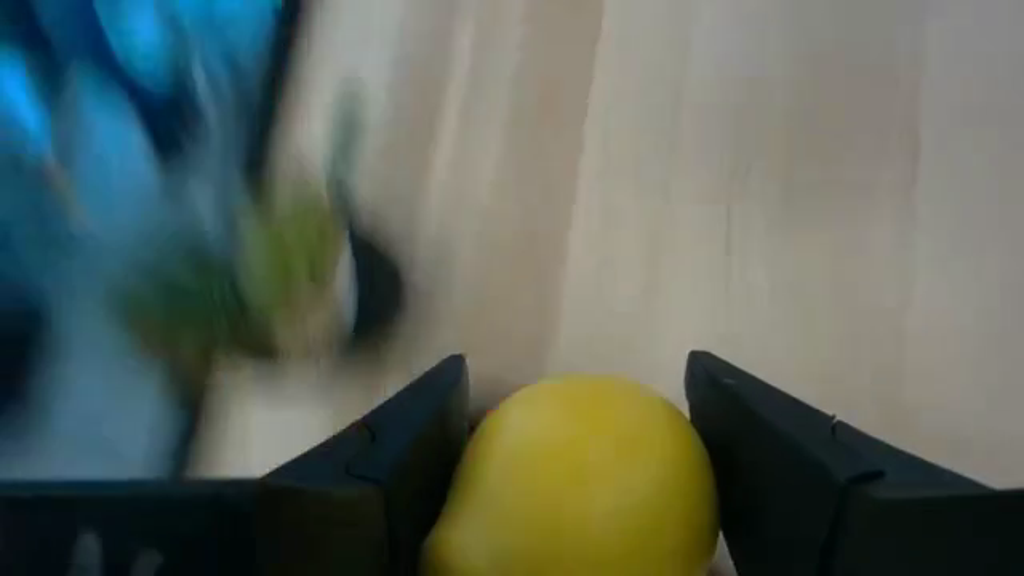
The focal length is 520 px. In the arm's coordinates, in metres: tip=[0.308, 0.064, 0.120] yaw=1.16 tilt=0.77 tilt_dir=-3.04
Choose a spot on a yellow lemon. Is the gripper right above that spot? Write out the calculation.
Yellow lemon: at (584, 479)
Where the gripper would land: (674, 420)
Offset right in the image ≈ 0.013 m, ignoring height (the point only appears left of the landing spot because of the viewpoint)
Offset up in the image ≈ -0.018 m
Image right, in the arm's axes = (cos(yaw), sin(yaw)) = (cos(1.16), sin(1.16)) = (0.399, 0.917)
Image up, in the arm's axes = (-sin(yaw), cos(yaw)) = (-0.917, 0.399)
Move = offset right × image right + offset up × image up = 0.013 × (0.399, 0.917) + (-0.018) × (-0.917, 0.399) = (0.022, 0.005) m
Goal = tip + move = (0.308, 0.064) + (0.022, 0.005) = (0.330, 0.069) m
Length of the move = √(0.022² + 0.005²) = 0.023 m
Lined up (within 0.02 m)? 0.023 ≥ 0.02, so no
